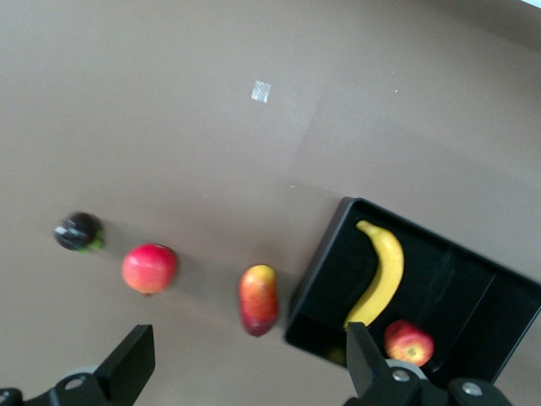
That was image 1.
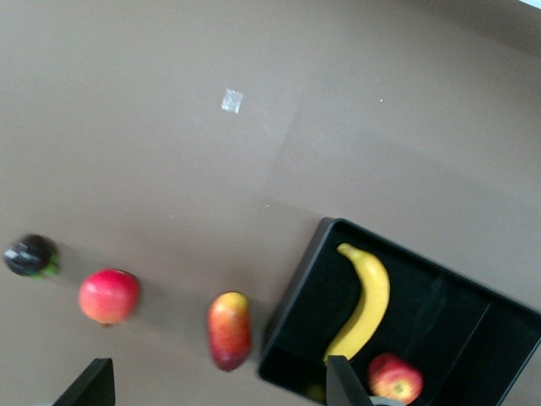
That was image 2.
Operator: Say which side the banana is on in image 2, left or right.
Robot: right
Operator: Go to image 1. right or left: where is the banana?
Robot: right
